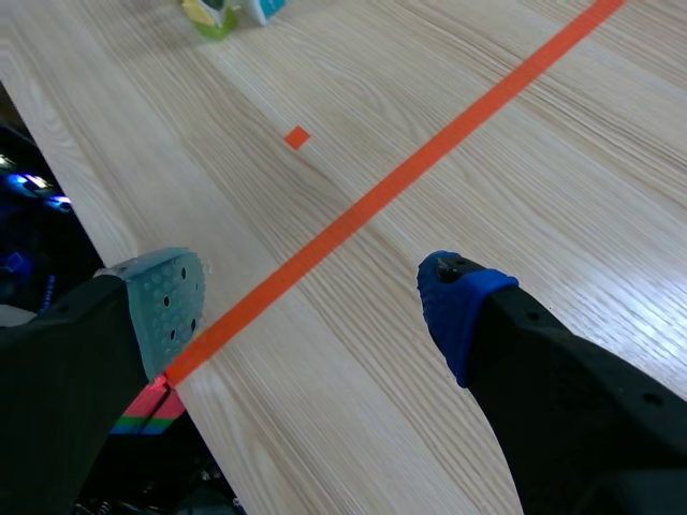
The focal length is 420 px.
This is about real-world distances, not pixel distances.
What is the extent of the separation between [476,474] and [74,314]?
25.5 centimetres

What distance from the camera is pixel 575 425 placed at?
0.242 ft

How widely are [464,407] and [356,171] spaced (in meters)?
0.205

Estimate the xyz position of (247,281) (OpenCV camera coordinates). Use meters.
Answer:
(-0.084, 0.021, 0.345)

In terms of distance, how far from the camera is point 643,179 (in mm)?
305

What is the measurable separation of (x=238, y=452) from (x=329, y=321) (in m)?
0.113

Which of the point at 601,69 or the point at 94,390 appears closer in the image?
the point at 94,390

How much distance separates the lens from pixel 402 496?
0.266 metres

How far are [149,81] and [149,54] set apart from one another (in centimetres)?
4.4

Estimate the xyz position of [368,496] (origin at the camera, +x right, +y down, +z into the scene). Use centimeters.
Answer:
(1.2, 15.6, 27.0)

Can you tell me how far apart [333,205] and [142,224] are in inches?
7.27

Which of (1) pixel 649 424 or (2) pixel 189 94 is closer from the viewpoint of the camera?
(1) pixel 649 424

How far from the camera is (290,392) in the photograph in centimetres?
30.5

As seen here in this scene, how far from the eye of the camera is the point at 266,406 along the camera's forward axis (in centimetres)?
30.5

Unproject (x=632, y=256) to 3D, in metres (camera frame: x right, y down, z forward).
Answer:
(0.196, 0.001, 0.288)

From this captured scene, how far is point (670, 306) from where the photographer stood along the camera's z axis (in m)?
0.271

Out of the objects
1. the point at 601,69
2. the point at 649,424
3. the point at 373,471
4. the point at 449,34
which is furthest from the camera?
the point at 449,34

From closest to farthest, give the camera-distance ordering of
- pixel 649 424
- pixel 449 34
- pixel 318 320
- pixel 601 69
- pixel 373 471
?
pixel 649 424 → pixel 373 471 → pixel 318 320 → pixel 601 69 → pixel 449 34

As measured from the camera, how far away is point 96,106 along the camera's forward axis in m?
0.468

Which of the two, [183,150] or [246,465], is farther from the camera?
[183,150]

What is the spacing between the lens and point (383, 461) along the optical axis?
0.275 m

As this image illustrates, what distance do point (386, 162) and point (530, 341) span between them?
0.289m

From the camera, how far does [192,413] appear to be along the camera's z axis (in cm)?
31.5
